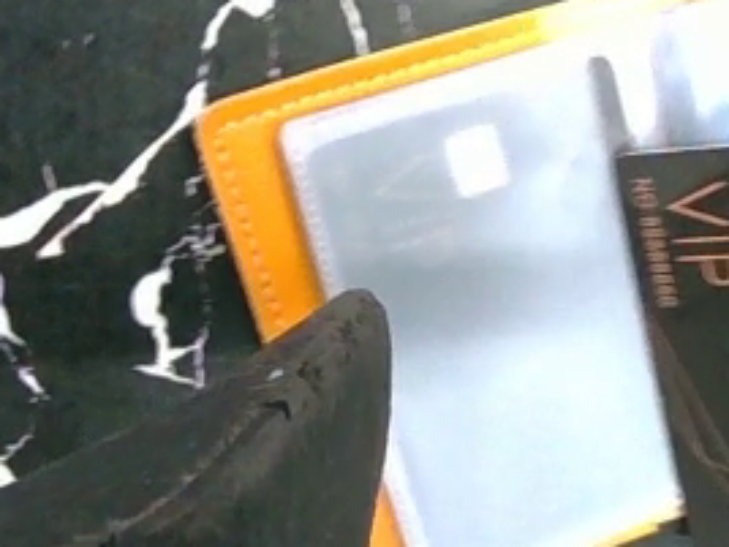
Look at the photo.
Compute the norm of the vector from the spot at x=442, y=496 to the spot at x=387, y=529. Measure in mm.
11 millimeters
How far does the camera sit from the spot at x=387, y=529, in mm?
218 millimeters
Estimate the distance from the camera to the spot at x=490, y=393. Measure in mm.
214 millimeters
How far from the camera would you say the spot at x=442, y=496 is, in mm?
218 millimeters
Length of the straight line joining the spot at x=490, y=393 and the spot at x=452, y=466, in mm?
15 millimeters
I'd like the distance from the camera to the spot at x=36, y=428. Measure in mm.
208 millimeters
